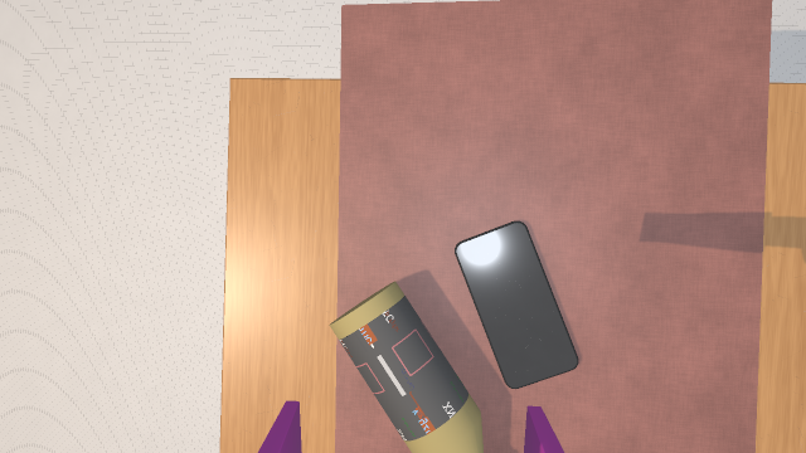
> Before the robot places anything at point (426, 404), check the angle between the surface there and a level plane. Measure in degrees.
12
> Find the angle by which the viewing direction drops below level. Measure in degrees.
83
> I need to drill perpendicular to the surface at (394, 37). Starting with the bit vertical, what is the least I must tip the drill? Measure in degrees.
0
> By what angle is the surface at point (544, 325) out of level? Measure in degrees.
0
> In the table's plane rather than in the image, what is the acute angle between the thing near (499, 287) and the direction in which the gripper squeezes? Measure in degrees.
68
